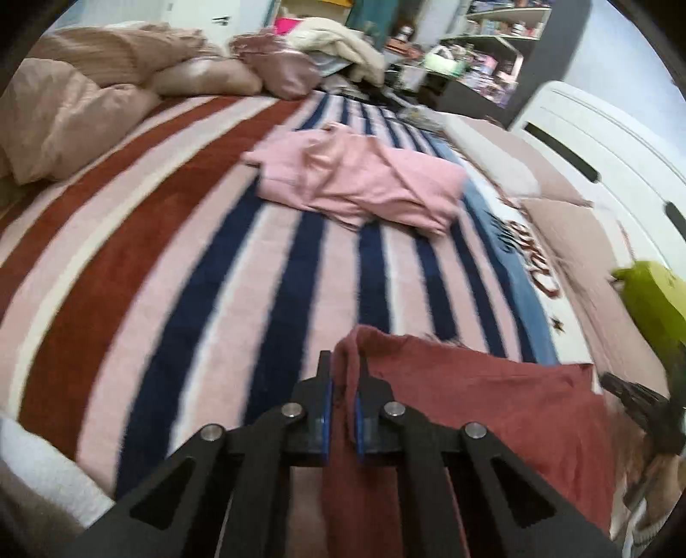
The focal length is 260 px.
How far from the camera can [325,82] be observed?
116.7 cm

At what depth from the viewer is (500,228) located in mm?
434

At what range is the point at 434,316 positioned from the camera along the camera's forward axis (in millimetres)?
238

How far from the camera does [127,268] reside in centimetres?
16.3

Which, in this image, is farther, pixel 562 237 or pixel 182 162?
pixel 562 237

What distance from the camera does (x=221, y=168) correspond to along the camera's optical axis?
28.6 centimetres

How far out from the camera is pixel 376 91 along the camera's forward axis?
1299 mm

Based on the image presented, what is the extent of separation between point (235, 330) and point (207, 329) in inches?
0.78

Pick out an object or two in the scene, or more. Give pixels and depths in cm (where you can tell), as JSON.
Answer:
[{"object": "pink garment", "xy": [360, 180], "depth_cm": 28.1}, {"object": "dark red garment", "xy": [471, 407], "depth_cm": 15.1}, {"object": "white headboard", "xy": [600, 142]}, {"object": "striped blanket", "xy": [171, 279], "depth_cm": 17.3}]

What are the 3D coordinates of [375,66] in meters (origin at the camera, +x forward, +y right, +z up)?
(1.136, 0.204, 1.330)

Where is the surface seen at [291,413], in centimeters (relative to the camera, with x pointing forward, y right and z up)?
(7.4, -1.5, -3.7)

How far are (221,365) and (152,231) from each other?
149 mm

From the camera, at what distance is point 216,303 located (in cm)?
17.6

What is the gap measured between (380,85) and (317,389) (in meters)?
1.82

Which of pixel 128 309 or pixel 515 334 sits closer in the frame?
pixel 128 309

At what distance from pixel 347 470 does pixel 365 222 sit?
0.26 meters

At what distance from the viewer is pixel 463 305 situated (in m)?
0.26

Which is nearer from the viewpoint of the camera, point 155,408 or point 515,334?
point 155,408
